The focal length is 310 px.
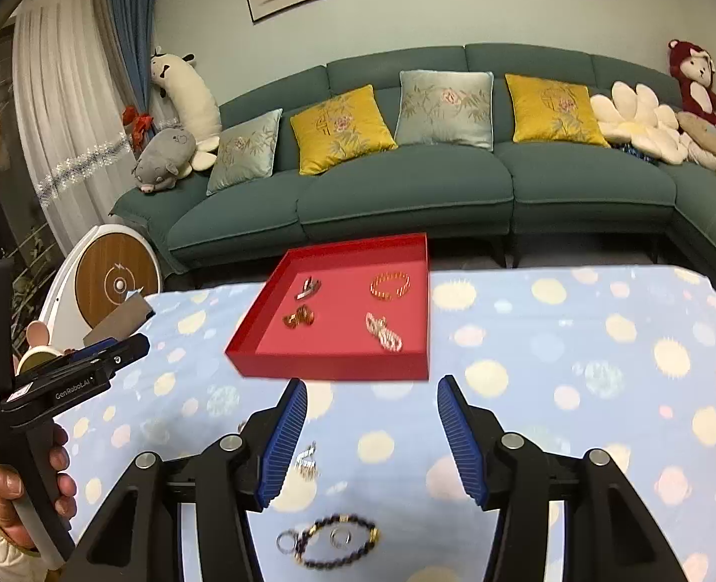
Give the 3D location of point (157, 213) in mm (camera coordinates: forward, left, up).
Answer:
(1192, 939, 369)

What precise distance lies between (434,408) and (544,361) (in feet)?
0.44

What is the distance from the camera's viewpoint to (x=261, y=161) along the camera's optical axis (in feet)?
4.25

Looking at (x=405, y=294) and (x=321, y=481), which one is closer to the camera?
(x=321, y=481)

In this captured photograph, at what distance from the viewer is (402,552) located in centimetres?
17.6

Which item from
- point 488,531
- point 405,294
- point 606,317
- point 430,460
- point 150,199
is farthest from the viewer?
point 150,199

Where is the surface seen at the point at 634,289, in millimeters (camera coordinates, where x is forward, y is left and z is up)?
(317, -406, 7)

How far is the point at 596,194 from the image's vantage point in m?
0.71

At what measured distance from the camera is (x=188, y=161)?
1317 millimetres

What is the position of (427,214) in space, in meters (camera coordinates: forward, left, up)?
(0.905, -0.209, 0.233)

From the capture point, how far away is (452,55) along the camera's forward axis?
44.33 inches

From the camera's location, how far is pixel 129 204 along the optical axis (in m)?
1.15

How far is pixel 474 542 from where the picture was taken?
0.547 ft

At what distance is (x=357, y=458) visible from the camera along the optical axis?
0.26 m

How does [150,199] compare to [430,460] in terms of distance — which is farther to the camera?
[150,199]

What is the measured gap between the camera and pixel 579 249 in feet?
3.31

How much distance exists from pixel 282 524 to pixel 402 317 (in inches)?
11.30

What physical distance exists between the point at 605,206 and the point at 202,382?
3.693 ft

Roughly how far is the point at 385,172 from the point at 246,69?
4.218ft

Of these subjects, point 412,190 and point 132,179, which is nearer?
point 412,190

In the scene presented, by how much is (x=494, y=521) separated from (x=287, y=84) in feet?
5.97

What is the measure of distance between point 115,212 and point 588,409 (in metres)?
1.81

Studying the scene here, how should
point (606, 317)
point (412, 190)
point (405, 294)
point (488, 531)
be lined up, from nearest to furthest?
1. point (488, 531)
2. point (606, 317)
3. point (405, 294)
4. point (412, 190)
